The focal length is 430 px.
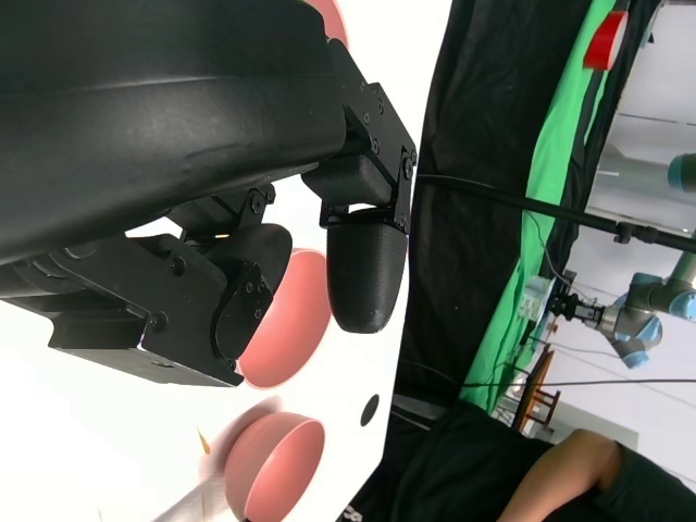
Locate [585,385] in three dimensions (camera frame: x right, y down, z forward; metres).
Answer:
(1.086, 0.584, 2.005)

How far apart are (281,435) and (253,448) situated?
2.7 cm

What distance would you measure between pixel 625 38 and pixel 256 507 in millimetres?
1181

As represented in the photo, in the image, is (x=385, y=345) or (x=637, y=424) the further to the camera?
(x=637, y=424)

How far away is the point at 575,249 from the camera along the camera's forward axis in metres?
1.935

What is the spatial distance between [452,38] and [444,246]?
1.397ft

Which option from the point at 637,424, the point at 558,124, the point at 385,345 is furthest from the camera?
the point at 637,424

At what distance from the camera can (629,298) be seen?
122.4 centimetres

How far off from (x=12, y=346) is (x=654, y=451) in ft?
8.062

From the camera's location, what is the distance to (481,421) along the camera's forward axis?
1.042 meters

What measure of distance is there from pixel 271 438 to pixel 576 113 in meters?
0.792

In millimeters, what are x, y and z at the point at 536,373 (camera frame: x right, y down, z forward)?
(527, 325, 1237)

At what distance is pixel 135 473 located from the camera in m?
0.329

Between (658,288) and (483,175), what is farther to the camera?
(658,288)

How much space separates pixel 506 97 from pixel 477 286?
40.4 cm

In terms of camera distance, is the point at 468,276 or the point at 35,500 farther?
the point at 468,276

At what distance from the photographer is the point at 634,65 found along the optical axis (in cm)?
162.7

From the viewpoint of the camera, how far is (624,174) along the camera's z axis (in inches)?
59.32

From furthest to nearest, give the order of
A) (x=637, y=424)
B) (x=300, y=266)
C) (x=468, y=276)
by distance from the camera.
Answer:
(x=637, y=424)
(x=468, y=276)
(x=300, y=266)

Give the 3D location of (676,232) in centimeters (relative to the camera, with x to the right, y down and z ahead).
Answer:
(129.4, -11.6, 170.9)

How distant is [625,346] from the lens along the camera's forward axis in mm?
1400

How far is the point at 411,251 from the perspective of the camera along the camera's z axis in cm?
102.5

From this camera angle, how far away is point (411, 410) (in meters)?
1.088
